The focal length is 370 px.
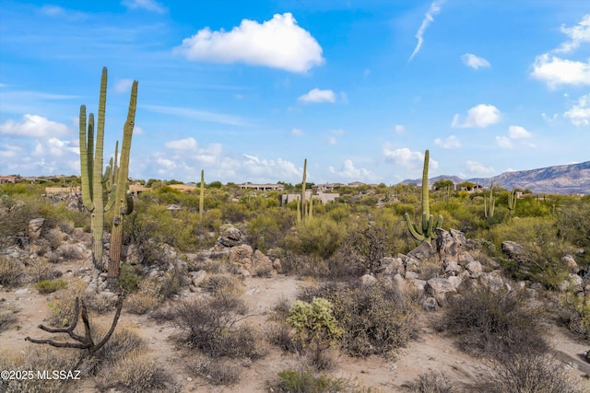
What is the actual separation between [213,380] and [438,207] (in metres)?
21.6

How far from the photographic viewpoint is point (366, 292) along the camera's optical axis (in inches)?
307

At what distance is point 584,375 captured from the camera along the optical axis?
19.6 ft

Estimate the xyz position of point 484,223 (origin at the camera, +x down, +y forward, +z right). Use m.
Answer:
(1.45, 19.83, 10.25)

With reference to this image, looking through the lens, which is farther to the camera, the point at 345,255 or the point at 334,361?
the point at 345,255

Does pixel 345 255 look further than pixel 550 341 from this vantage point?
Yes

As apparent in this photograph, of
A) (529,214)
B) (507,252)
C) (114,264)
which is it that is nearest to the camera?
(114,264)

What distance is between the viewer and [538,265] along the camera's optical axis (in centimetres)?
1024

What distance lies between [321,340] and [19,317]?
6342mm

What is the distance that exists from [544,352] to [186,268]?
931 cm

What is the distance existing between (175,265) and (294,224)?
926 cm

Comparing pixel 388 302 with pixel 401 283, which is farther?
pixel 401 283

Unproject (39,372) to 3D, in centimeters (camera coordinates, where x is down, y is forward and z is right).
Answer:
(235, 489, -342)

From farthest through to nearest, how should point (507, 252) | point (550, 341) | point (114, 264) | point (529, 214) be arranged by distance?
point (529, 214), point (507, 252), point (114, 264), point (550, 341)

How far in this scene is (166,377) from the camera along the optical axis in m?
5.52

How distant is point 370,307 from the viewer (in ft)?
24.3

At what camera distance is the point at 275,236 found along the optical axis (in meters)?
16.5

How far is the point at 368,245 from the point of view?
12500mm

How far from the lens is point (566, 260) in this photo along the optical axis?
10.6 m

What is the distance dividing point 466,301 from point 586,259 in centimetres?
565

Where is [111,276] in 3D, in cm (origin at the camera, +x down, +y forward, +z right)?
(209, 952, -478)

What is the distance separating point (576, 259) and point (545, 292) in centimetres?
268

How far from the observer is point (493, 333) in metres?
7.04
